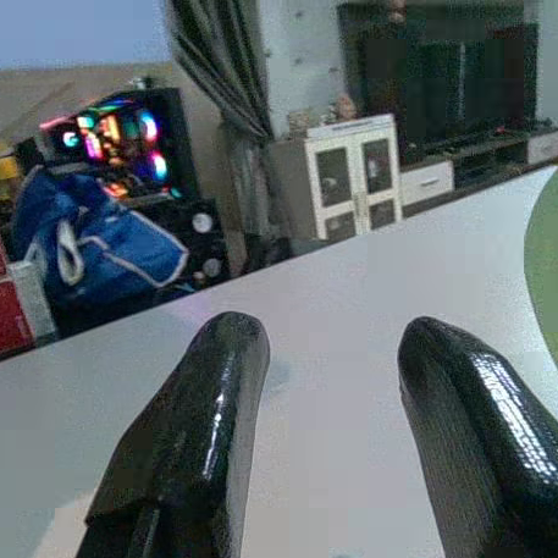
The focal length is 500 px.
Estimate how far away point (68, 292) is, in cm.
78.4
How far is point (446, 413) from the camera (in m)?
0.077
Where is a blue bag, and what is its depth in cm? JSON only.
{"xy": [98, 253], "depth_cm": 79.8}
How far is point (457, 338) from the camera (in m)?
0.082
